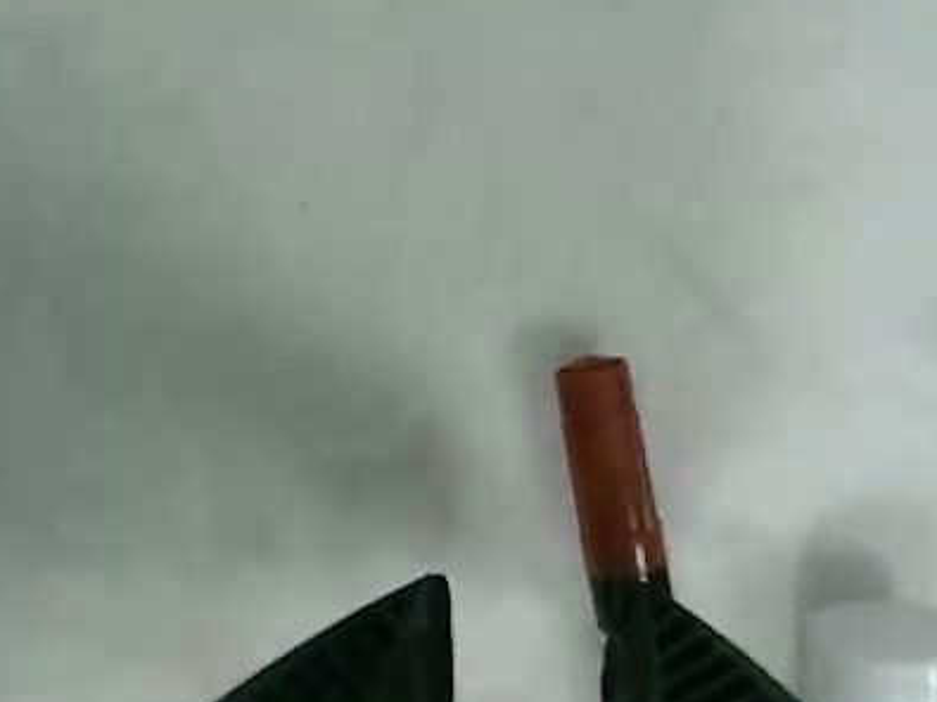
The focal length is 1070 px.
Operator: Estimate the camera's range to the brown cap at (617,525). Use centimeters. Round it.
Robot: That's 13 centimeters.
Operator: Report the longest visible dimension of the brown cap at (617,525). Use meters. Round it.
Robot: around 0.03 meters
